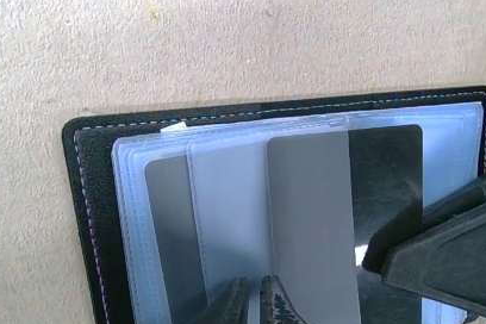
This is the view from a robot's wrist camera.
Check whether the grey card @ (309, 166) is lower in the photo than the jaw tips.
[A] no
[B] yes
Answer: A
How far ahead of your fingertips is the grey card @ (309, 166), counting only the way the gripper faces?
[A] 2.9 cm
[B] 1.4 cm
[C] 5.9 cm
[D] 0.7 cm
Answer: A
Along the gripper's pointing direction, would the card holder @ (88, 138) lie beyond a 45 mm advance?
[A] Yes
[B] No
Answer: B
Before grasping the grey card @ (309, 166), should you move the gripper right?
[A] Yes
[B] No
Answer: A
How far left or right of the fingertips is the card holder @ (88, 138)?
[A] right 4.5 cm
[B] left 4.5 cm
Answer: B
